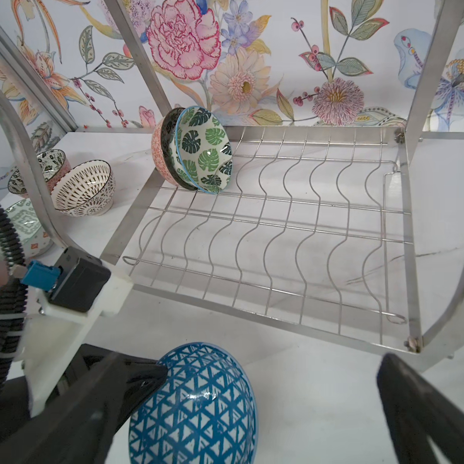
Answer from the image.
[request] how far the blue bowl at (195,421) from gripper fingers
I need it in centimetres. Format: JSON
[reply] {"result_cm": 15.8}
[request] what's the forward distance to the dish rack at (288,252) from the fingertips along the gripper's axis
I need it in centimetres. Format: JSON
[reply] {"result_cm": 23.8}
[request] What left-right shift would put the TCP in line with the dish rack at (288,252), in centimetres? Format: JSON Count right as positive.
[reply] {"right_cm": 5.7}
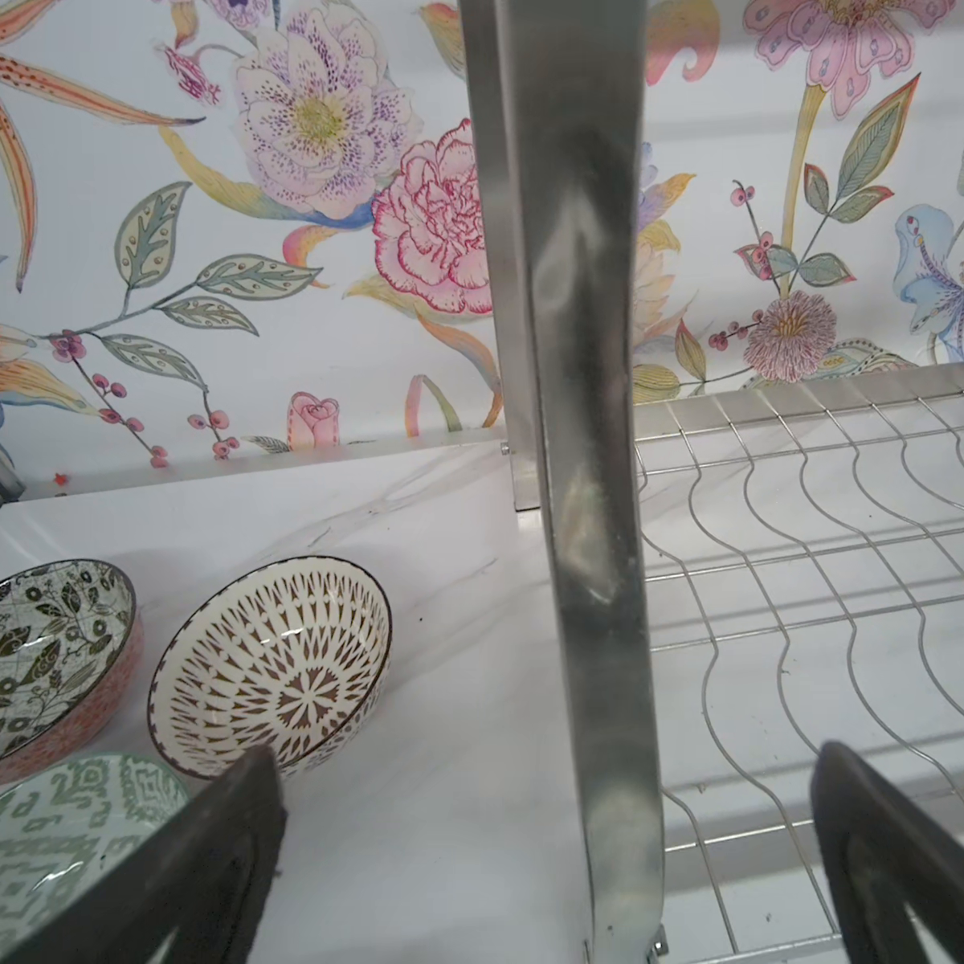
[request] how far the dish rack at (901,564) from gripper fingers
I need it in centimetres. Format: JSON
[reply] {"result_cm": 35.2}
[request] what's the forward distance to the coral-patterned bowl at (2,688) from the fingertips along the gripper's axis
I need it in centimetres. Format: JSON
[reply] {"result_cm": 16.3}
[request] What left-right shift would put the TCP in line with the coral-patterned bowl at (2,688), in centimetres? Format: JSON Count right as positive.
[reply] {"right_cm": -30.6}
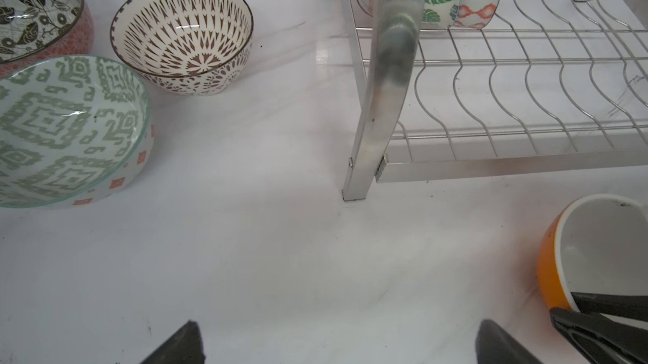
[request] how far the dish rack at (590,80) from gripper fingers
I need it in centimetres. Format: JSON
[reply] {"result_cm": 42.2}
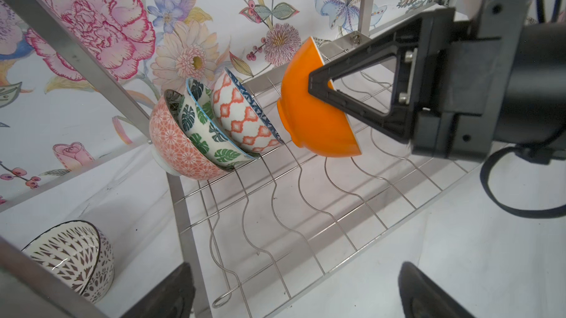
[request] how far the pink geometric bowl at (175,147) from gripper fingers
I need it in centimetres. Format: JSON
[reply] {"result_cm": 18.2}
